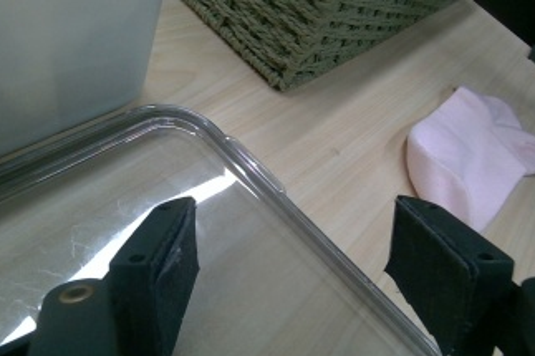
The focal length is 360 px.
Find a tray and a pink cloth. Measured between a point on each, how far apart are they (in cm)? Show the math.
Tray: pixel (295, 331), depth ≈ 14.8 cm
Pink cloth: pixel (472, 153), depth ≈ 26.6 cm
Offset across the image ≈ 16.9 cm
Depth offset = 26.6 - 14.8 = 11.8 cm
Distance = √(offset across the image² + depth offset²) = √(16.9² + 11.8²) = 20.6 cm
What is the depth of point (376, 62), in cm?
28.4
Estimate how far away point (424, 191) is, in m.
0.213
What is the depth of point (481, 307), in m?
0.069
